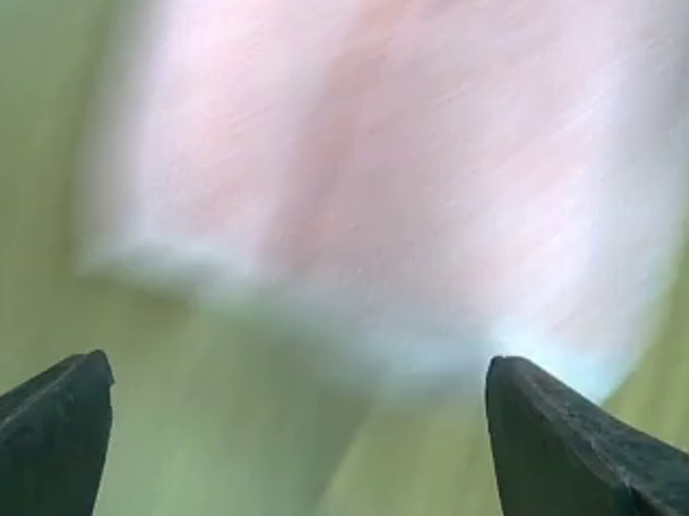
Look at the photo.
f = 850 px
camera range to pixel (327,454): 229 millimetres
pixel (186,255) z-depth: 202 millimetres
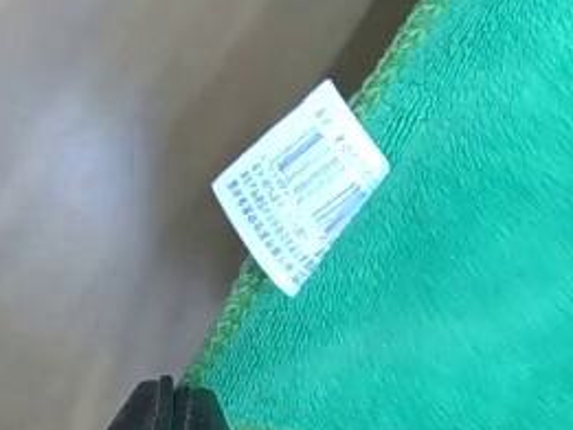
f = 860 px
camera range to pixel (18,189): 176 millimetres
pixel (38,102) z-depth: 170 millimetres
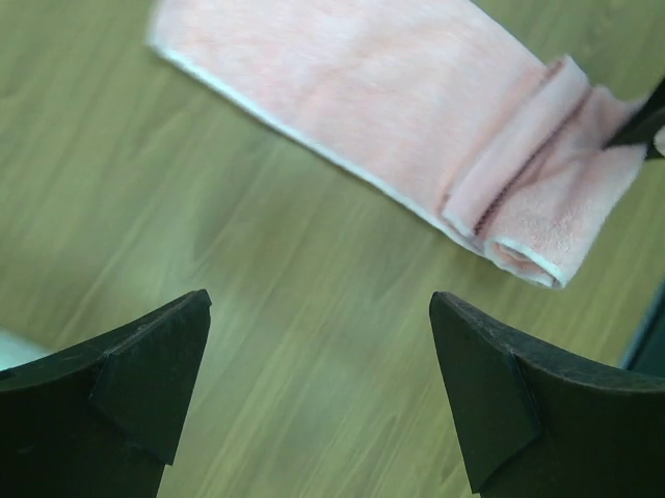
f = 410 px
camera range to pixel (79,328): 307 millimetres
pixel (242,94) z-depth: 312 millimetres
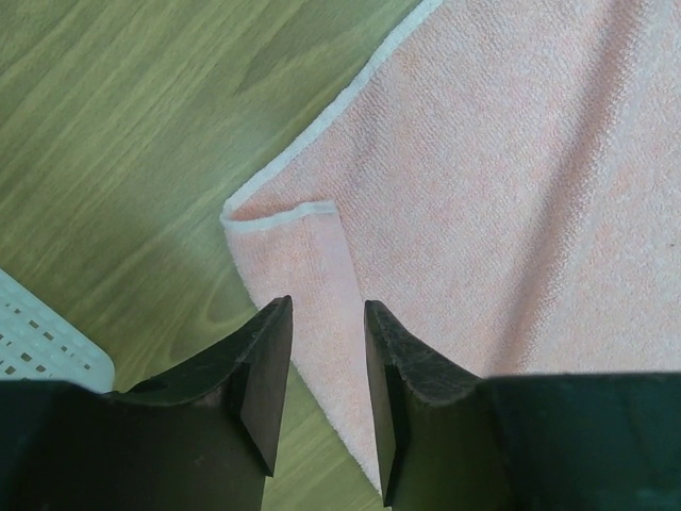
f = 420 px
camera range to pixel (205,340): 248 millimetres
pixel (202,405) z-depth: 64 millimetres
